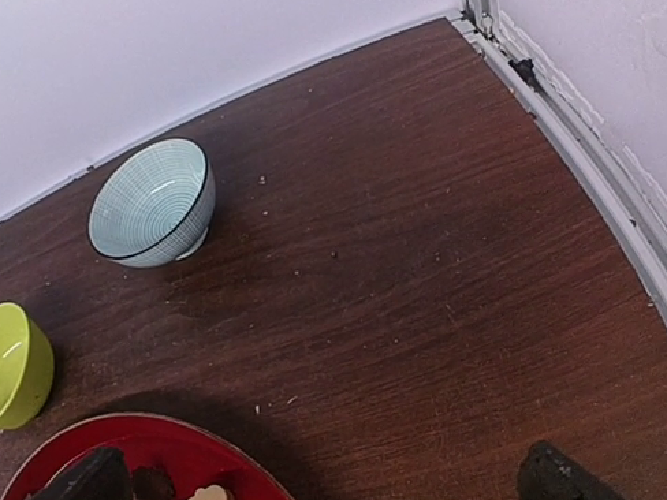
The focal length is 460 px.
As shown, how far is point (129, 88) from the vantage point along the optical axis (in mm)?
444

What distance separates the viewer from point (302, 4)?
417 mm

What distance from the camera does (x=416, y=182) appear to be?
0.329 m

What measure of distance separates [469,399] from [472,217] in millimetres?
120

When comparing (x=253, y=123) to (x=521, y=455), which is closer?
(x=521, y=455)

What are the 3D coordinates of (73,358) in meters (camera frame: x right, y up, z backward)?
(-0.218, -0.094, -0.342)

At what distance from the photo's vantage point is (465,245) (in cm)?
29.1

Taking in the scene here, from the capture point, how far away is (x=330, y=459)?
0.246 m

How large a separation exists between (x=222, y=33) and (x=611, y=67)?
35.9 cm

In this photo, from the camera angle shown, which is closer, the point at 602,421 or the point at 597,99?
the point at 602,421

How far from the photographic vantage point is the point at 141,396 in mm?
304

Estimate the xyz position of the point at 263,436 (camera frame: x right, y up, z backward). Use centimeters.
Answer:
(-4.2, -11.3, -26.4)

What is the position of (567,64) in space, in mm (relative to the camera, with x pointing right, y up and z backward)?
(206, 158, -346)

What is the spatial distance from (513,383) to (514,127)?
0.630 ft

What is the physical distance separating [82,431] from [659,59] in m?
0.455

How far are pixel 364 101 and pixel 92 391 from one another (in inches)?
13.05

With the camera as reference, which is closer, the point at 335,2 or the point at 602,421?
the point at 602,421

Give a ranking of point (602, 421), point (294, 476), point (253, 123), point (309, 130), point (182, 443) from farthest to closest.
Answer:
point (253, 123) > point (309, 130) > point (182, 443) > point (294, 476) > point (602, 421)

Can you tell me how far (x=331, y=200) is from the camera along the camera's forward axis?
13.57 inches

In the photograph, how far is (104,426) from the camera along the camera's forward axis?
274 mm

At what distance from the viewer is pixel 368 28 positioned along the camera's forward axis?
0.454m

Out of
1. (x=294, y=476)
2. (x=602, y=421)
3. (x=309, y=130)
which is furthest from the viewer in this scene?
(x=309, y=130)

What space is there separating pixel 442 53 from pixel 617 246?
0.793 feet
